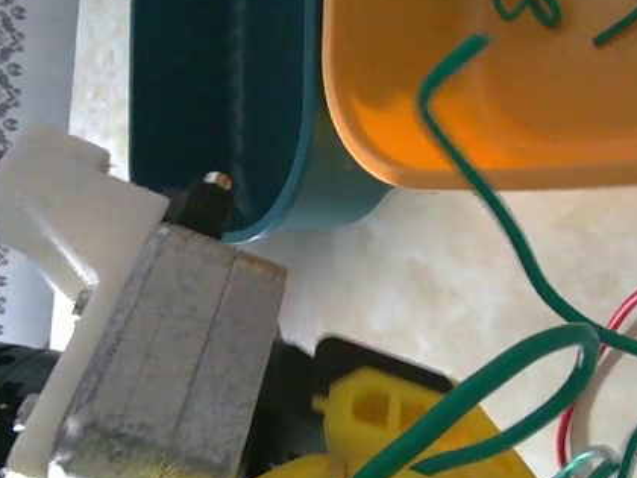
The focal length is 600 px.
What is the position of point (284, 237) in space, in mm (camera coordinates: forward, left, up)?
(332, 19, 1)

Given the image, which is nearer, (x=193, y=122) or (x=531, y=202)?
(x=531, y=202)

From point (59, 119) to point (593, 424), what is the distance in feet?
2.183

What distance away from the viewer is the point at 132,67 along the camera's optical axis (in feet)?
1.084

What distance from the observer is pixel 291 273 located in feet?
1.070

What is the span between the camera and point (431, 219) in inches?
9.89

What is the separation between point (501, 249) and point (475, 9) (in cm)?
9.1

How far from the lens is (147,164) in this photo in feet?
1.088

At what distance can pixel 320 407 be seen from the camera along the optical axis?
143mm

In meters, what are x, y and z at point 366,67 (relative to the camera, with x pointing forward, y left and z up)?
(0.206, -0.016, 0.058)

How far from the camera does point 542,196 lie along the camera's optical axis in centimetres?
21.2

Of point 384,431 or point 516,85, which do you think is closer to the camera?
point 384,431

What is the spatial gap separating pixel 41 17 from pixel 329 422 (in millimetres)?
673

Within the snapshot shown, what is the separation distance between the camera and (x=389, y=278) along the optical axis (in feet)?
0.882

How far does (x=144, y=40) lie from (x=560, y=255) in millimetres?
250

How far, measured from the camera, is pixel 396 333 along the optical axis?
0.264 meters

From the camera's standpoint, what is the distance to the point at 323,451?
14.2 cm

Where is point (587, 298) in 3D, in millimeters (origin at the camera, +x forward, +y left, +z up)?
(197, -90, -20)

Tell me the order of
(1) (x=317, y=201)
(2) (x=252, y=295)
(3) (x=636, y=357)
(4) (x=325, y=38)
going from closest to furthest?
(2) (x=252, y=295), (3) (x=636, y=357), (4) (x=325, y=38), (1) (x=317, y=201)

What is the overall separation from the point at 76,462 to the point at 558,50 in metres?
0.193

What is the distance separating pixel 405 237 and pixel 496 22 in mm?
93

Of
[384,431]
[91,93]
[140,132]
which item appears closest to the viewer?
[384,431]
